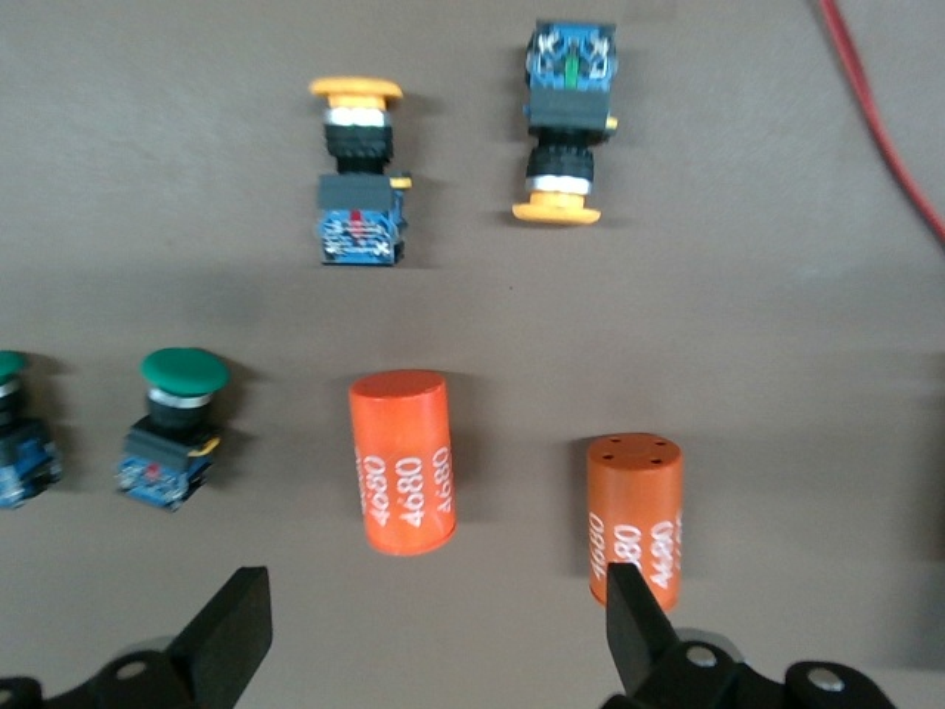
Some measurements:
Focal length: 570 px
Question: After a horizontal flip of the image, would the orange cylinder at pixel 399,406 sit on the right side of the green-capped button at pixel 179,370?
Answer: No.

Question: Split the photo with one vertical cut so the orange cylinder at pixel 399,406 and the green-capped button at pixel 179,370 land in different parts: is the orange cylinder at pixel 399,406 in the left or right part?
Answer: Right.

